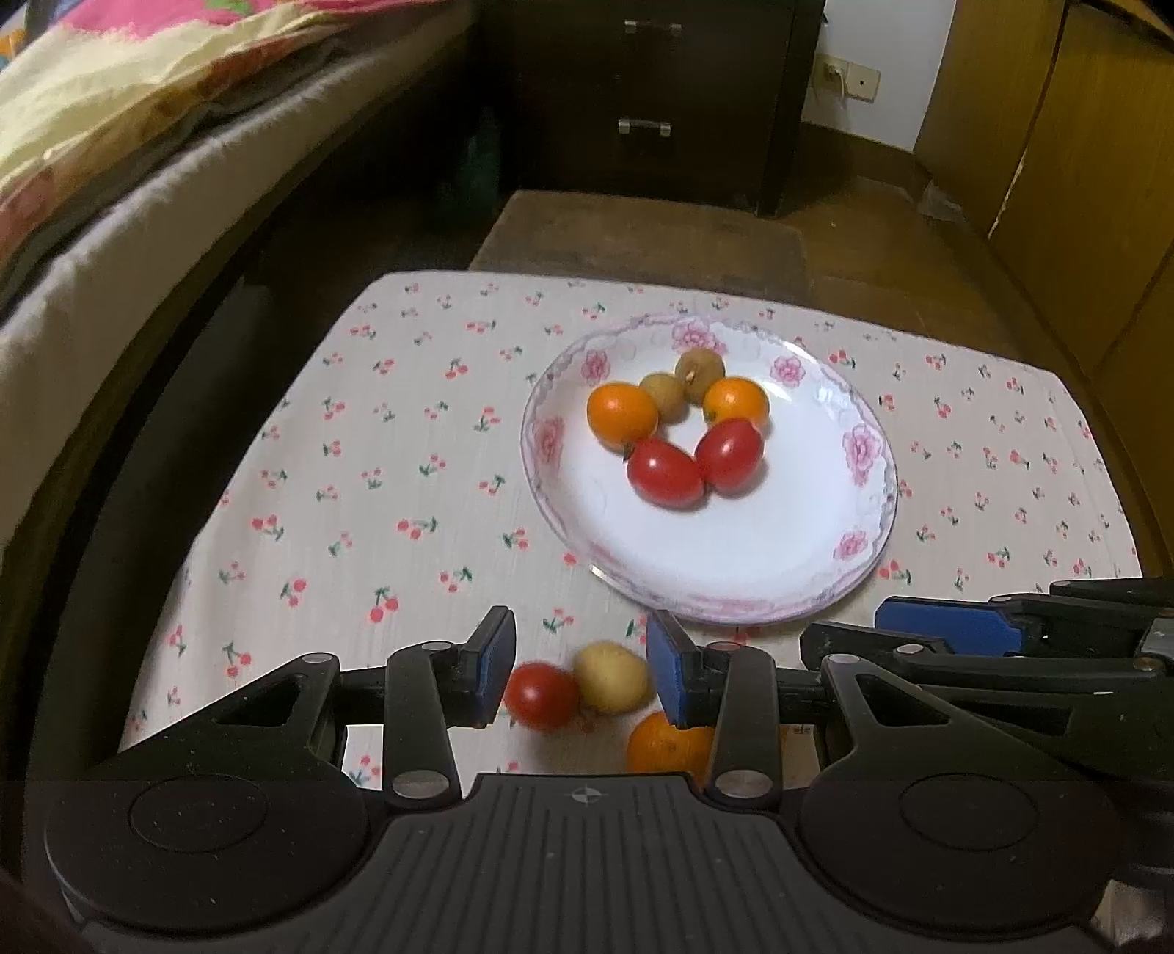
The width of the small orange @ (621, 412) is three centimetres.
Relative to the camera, the dark nightstand sits at a depth of seventy-eight centimetres.
The round red tomato @ (540, 700) has a depth from the camera of twenty centimetres.
The dark nightstand @ (625, 97) lies at a distance from the white floral plate @ (780, 551) of about eighty-nine centimetres.
